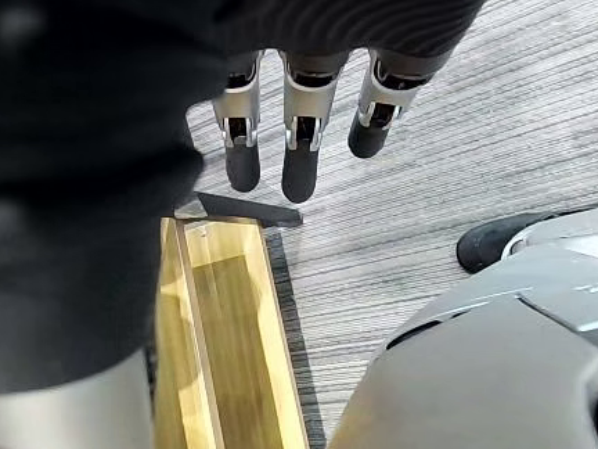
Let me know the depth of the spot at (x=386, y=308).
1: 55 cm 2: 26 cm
1
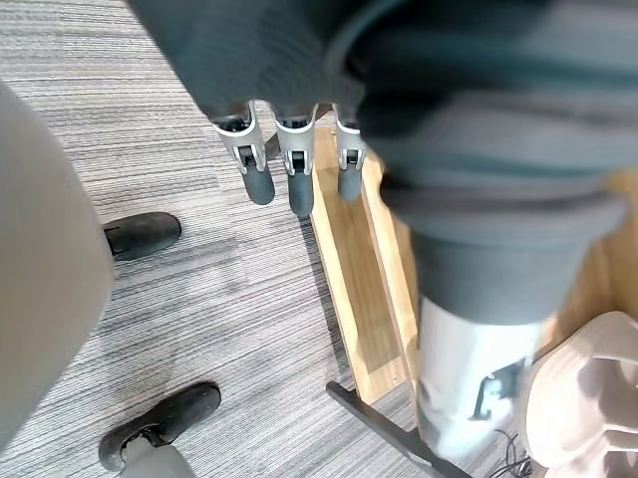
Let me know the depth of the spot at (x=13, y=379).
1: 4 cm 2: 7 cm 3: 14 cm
3
